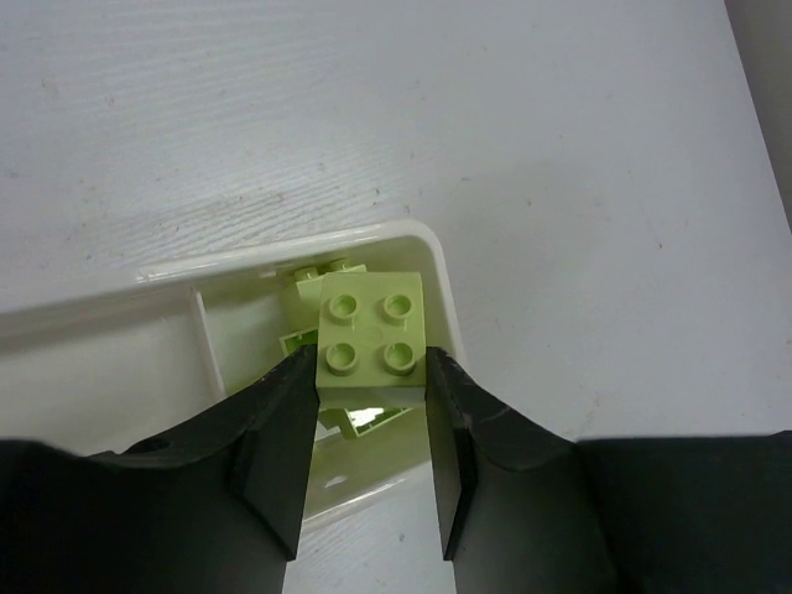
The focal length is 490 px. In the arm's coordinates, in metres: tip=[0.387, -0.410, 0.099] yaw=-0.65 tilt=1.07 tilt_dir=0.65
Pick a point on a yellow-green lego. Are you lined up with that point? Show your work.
Yellow-green lego: pixel (373, 337)
Where the gripper would land if it went straight down: (379, 356)
Error right in the image ≈ -0.006 m
Error up in the image ≈ 0.006 m
Image right, in the arm's axes = (cos(yaw), sin(yaw)) = (cos(-0.65), sin(-0.65)) = (0.796, -0.605)
Image up, in the arm's axes = (-sin(yaw), cos(yaw)) = (0.605, 0.796)
Move = error right × image right + error up × image up = -0.006 × (0.796, -0.605) + 0.006 × (0.605, 0.796) = (-0.001, 0.008) m
New position = tip + move = (0.387, -0.410) + (-0.001, 0.008) = (0.386, -0.402) m
Distance to move = √((-0.001)² + 0.008²) = 0.008 m
Lined up (within 0.02 m)? 0.008 < 0.02, so yes
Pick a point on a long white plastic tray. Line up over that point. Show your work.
Long white plastic tray: pixel (114, 358)
Where the gripper would land if it went straight down: (379, 356)
Error right in the image ≈ -0.079 m
Error up in the image ≈ 0.000 m
Image right, in the arm's axes = (cos(yaw), sin(yaw)) = (cos(-0.65), sin(-0.65)) = (0.796, -0.605)
Image up, in the arm's axes = (-sin(yaw), cos(yaw)) = (0.605, 0.796)
Move = error right × image right + error up × image up = -0.079 × (0.796, -0.605) + 0.000 × (0.605, 0.796) = (-0.063, 0.048) m
New position = tip + move = (0.387, -0.410) + (-0.063, 0.048) = (0.324, -0.362) m
Distance to move = √((-0.063)² + 0.048²) = 0.079 m
Lined up to begin with (within 0.02 m)? 0.079 ≥ 0.02, so no
